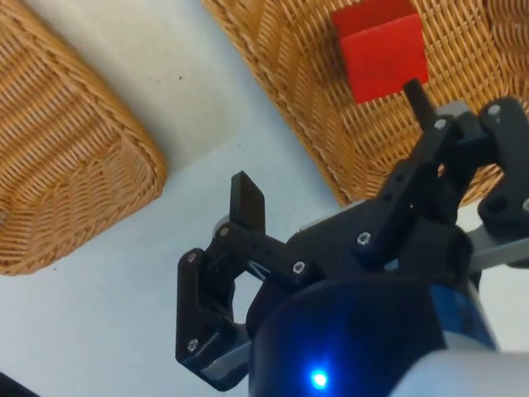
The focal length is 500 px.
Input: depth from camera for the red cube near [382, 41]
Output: 321 millimetres.
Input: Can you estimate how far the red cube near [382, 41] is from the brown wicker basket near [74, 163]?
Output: 268 millimetres.
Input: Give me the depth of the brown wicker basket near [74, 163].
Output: 429 millimetres.
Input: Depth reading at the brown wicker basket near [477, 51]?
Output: 385 millimetres.
